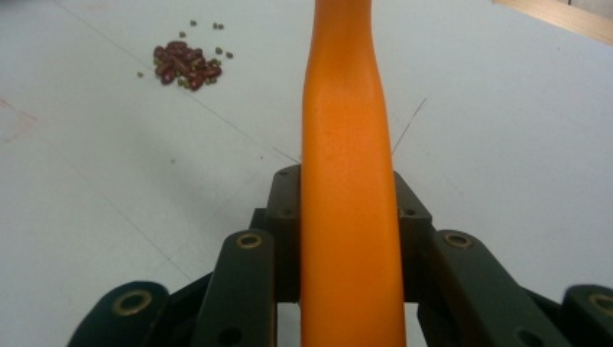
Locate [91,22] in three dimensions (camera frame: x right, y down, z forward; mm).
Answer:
(-195, -139, 284)

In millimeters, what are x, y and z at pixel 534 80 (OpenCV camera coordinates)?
(196, -80, 266)

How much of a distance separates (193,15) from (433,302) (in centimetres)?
31.7

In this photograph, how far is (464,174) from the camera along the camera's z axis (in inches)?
8.40

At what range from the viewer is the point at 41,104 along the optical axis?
231 mm

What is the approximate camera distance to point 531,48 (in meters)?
0.29

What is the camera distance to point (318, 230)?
0.07 m

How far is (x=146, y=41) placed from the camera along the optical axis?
273 millimetres

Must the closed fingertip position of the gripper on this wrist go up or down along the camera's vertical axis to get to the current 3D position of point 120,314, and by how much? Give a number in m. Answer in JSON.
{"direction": "down", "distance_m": 0.017}

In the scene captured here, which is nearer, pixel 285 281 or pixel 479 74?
pixel 285 281

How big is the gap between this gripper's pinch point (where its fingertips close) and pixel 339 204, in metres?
0.04

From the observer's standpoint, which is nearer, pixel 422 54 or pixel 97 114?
pixel 97 114

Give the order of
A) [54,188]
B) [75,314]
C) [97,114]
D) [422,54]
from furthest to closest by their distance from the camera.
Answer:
1. [422,54]
2. [97,114]
3. [54,188]
4. [75,314]

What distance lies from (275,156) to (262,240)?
14.5 cm

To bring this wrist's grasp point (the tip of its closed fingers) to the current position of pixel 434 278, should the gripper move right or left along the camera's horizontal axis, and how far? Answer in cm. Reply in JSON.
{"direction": "right", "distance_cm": 1.9}

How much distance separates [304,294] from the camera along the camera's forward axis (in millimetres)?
71

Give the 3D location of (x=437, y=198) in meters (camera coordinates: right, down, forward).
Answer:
(0.086, 0.016, 0.203)

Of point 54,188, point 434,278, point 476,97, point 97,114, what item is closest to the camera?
point 434,278

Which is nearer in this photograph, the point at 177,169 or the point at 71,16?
the point at 177,169

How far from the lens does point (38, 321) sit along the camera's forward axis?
0.518ft

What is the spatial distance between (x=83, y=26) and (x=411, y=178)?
31.1 cm

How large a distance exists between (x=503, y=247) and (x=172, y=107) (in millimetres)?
242

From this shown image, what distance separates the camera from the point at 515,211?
0.20 m

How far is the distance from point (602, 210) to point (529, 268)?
7.2 centimetres

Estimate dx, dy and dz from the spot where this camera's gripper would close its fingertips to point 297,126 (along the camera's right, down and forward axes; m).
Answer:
(-0.015, -0.043, 0.118)

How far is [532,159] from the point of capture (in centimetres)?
22.1

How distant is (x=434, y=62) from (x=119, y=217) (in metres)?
0.27
